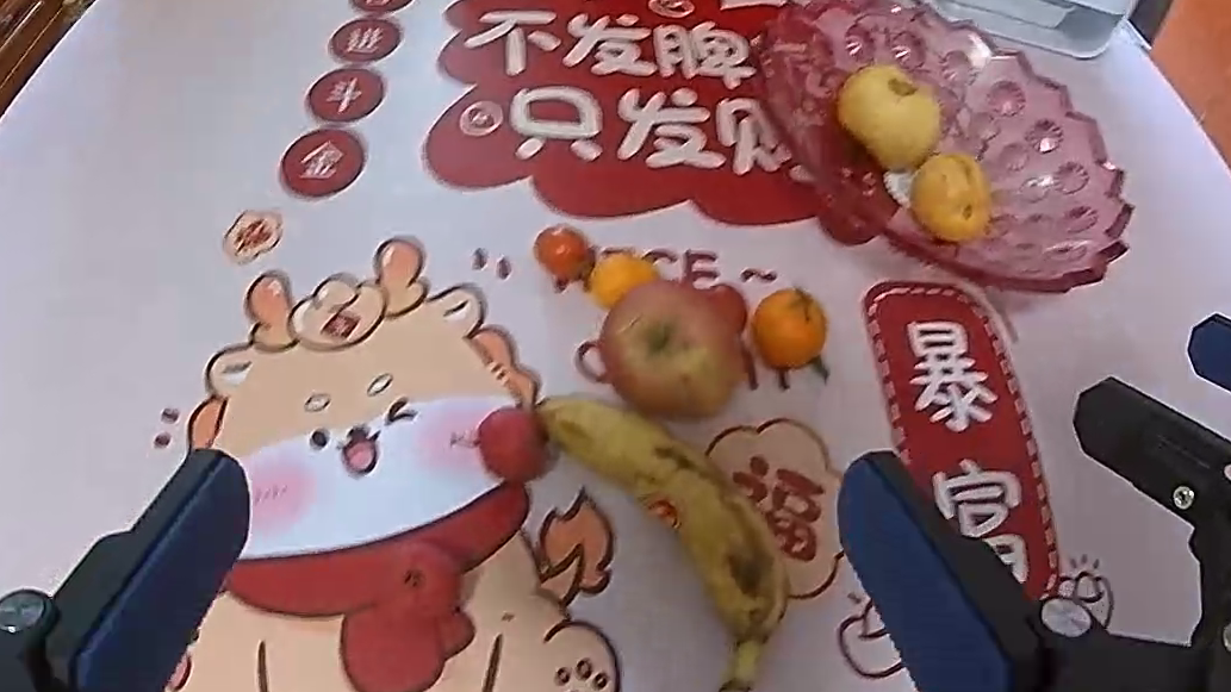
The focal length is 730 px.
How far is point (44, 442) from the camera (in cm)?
31.3
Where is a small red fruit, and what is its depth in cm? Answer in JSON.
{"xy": [515, 449], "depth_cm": 30.0}
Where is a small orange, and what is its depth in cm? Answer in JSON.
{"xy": [787, 326], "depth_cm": 33.8}
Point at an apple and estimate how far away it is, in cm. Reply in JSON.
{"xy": [667, 348], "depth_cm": 30.6}
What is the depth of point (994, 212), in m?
0.429
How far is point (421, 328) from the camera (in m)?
0.369
